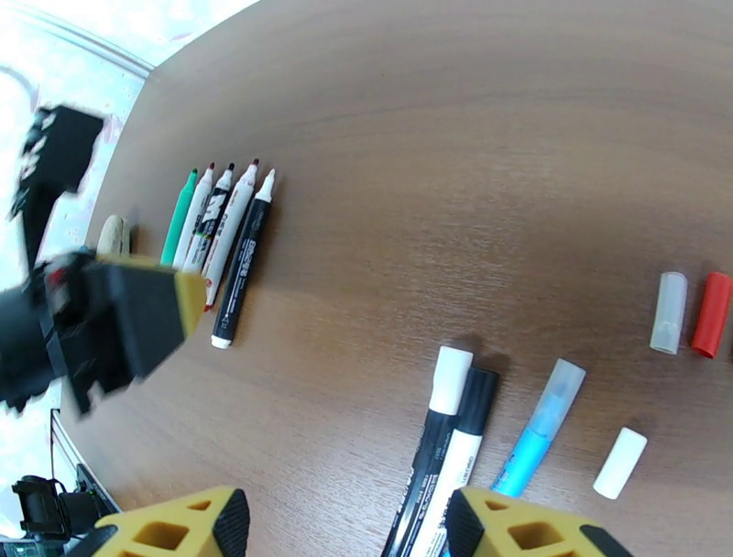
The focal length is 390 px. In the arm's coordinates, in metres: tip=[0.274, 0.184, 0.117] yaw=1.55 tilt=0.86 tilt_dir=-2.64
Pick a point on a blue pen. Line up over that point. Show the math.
Blue pen: pixel (566, 379)
Going straight down, the gripper lands at: (463, 451)
Offset right in the picture ≈ 0.051 m
Offset up in the picture ≈ 0.031 m
Picture right, in the arm's axes = (cos(yaw), sin(yaw)) = (cos(1.55), sin(1.55)) = (0.021, 1.000)
Picture up, in the arm's axes = (-sin(yaw), cos(yaw)) = (-1.000, 0.021)
Move = offset right × picture right + offset up × picture up = 0.051 × (0.021, 1.000) + 0.031 × (-1.000, 0.021) = (-0.030, 0.052) m
Target = tip + move = (0.274, 0.184) + (-0.030, 0.052) = (0.244, 0.236) m
Length of the move = √((-0.030)² + 0.052²) = 0.060 m
Lined up before moving (within 0.02 m)? 0.060 ≥ 0.02, so no
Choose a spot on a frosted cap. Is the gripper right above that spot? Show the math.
Frosted cap: pixel (672, 283)
Going straight down, the gripper lands at: (463, 451)
Offset right in the picture ≈ 0.113 m
Offset up in the picture ≈ 0.067 m
Picture right, in the arm's axes = (cos(yaw), sin(yaw)) = (cos(1.55), sin(1.55)) = (0.021, 1.000)
Picture up, in the arm's axes = (-sin(yaw), cos(yaw)) = (-1.000, 0.021)
Move = offset right × picture right + offset up × picture up = 0.113 × (0.021, 1.000) + 0.067 × (-1.000, 0.021) = (-0.065, 0.114) m
Target = tip + move = (0.274, 0.184) + (-0.065, 0.114) = (0.209, 0.298) m
Length of the move = √((-0.065)² + 0.114²) = 0.131 m
Lined up (within 0.02 m)? 0.131 ≥ 0.02, so no
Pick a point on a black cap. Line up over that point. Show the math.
Black cap: pixel (476, 398)
Going straight down, the gripper lands at: (463, 451)
Offset right in the picture ≈ 0.007 m
Offset up in the picture ≈ 0.025 m
Picture right, in the arm's axes = (cos(yaw), sin(yaw)) = (cos(1.55), sin(1.55)) = (0.021, 1.000)
Picture up, in the arm's axes = (-sin(yaw), cos(yaw)) = (-1.000, 0.021)
Move = offset right × picture right + offset up × picture up = 0.007 × (0.021, 1.000) + 0.025 × (-1.000, 0.021) = (-0.025, 0.008) m
Target = tip + move = (0.274, 0.184) + (-0.025, 0.008) = (0.249, 0.192) m
Length of the move = √((-0.025)² + 0.008²) = 0.026 m
Lined up before moving (within 0.02 m)? 0.026 ≥ 0.02, so no
